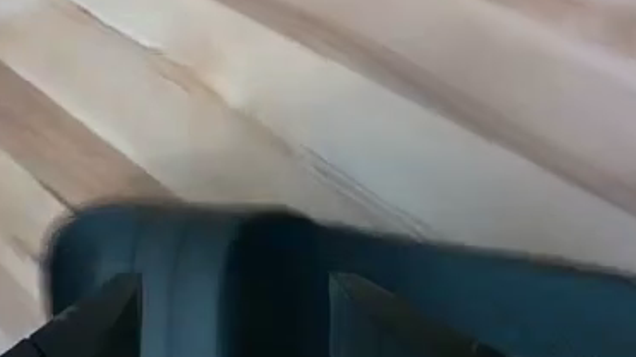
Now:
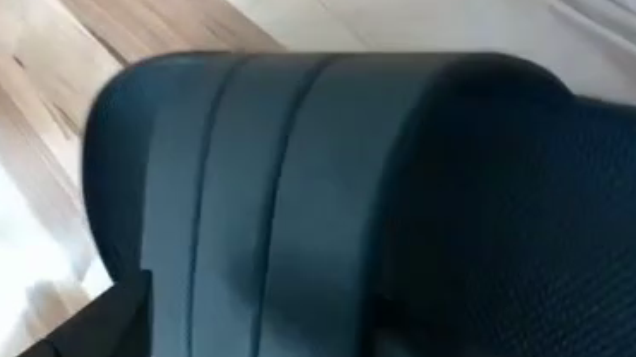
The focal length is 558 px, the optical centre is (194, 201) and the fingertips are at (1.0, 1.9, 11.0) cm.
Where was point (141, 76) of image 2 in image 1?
[89, 219]
